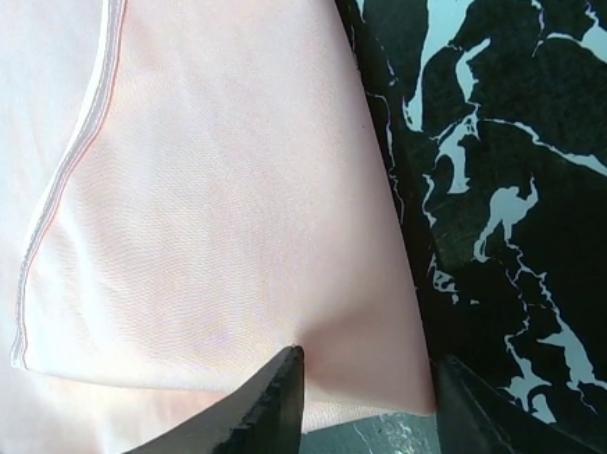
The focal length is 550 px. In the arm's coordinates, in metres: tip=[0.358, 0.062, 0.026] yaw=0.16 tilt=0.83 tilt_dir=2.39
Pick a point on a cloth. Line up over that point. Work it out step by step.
Cloth: pixel (168, 213)
Spot straight below the gripper: (366, 365)
Offset right in the picture ≈ -0.079 m
Offset up in the picture ≈ 0.038 m
Picture right, in the arm's axes = (cos(yaw), sin(yaw)) = (cos(0.16), sin(0.16)) = (0.987, 0.159)
Picture up, in the arm's axes = (-sin(yaw), cos(yaw)) = (-0.159, 0.987)
Move = offset right × picture right + offset up × picture up = -0.079 × (0.987, 0.159) + 0.038 × (-0.159, 0.987) = (-0.084, 0.025) m
Target = tip + move = (0.358, 0.062) + (-0.084, 0.025) = (0.274, 0.087) m
Distance to move = √((-0.084)² + 0.025²) = 0.088 m
Lined up before the move (within 0.02 m)? 0.088 ≥ 0.02, so no
